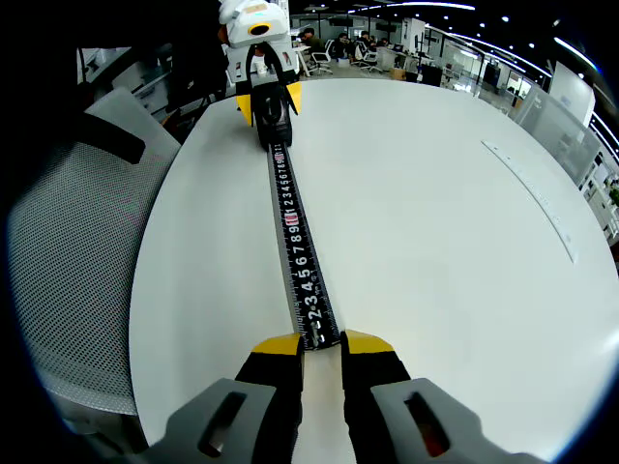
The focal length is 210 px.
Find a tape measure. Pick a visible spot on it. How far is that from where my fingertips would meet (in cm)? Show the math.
Where the fingertips would meet: at (323, 331), depth ≈ 12.5 cm
Tape measure: at (308, 297), depth ≈ 13.4 cm
Forward = object depth - fingertip depth = 13.4 - 12.5 = 0.9 cm
Right of the fingertips ≈ -1.0 cm
Down from the fingertips ≈ -2.2 cm
Distance = √(forward² + right² + down²) = √(0.9² + (-1.0)² + (-2.2)²) = 2.6 cm
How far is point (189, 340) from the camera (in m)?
0.123
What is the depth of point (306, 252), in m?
0.153
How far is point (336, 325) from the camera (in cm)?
12.2
